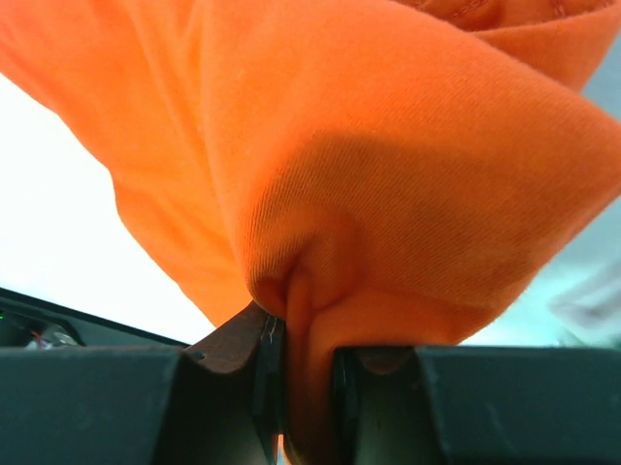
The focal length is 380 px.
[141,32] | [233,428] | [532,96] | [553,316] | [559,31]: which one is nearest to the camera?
[233,428]

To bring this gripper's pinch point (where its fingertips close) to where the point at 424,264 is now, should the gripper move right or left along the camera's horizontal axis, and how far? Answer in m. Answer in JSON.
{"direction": "right", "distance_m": 0.028}

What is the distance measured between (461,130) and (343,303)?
45 millimetres

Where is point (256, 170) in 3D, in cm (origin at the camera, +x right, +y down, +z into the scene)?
(-1.2, -1.4, 9.0)

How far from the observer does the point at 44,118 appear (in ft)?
0.727

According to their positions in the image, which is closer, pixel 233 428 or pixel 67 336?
pixel 233 428

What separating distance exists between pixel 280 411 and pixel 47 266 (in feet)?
1.259

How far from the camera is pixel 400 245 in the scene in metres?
0.083

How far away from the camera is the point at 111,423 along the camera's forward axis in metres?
0.028

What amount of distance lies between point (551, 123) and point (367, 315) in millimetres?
54

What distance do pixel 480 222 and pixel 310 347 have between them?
45 mm

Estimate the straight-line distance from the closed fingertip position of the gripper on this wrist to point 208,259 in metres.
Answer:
0.077

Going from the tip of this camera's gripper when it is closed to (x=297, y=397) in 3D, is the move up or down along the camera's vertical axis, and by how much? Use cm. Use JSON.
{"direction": "down", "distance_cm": 1.9}

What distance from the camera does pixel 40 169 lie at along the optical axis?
0.260 meters

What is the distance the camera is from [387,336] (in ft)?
0.269

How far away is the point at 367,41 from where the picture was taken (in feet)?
0.276

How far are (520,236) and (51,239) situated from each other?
0.366 m

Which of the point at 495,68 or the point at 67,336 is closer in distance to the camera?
the point at 495,68

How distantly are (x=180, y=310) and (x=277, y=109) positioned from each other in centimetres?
29.9

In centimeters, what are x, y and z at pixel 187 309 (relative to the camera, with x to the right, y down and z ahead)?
(-10.9, 7.1, 34.5)

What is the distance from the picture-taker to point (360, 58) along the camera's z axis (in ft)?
0.276

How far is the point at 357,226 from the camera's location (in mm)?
85

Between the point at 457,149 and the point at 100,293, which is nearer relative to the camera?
the point at 457,149

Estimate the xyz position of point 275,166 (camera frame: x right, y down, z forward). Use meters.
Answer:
(-0.007, -0.015, 0.085)

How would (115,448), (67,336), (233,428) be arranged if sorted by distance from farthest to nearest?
(67,336) → (233,428) → (115,448)

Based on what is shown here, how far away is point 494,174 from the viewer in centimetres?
7.7

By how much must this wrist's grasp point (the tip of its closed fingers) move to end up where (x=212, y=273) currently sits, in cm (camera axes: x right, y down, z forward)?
(-5.1, 0.5, 6.4)
